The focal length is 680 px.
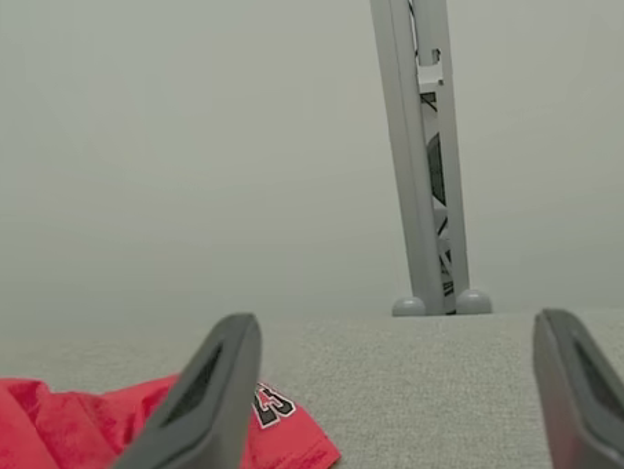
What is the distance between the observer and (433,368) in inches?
15.43

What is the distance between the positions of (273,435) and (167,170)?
485mm

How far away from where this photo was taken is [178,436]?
0.284 ft

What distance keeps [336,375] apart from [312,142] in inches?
14.34

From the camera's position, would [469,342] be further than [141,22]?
No

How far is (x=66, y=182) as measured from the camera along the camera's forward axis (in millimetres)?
800

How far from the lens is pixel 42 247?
0.843 meters

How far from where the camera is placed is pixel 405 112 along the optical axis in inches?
27.04

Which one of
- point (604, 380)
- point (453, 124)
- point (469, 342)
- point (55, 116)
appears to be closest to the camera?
point (604, 380)

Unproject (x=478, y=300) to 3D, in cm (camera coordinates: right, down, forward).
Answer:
(18.6, 7.3, 75.0)

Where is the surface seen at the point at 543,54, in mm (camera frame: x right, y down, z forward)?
(223, -173, 635)

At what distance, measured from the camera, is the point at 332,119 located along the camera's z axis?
70.4cm

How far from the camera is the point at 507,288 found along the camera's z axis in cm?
75.0

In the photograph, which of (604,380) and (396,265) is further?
(396,265)

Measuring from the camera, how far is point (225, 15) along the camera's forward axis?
2.240ft

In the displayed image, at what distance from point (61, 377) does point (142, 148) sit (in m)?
0.350

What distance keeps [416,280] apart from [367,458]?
45.0 cm

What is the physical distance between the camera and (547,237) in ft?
2.338

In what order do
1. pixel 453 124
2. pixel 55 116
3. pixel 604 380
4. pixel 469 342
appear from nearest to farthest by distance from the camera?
pixel 604 380, pixel 469 342, pixel 453 124, pixel 55 116

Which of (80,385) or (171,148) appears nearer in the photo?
(80,385)

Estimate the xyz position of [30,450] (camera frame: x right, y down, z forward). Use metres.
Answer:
(-0.096, 0.075, 0.250)

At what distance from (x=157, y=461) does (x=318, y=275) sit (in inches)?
27.44

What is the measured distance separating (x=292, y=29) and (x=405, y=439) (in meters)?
0.459
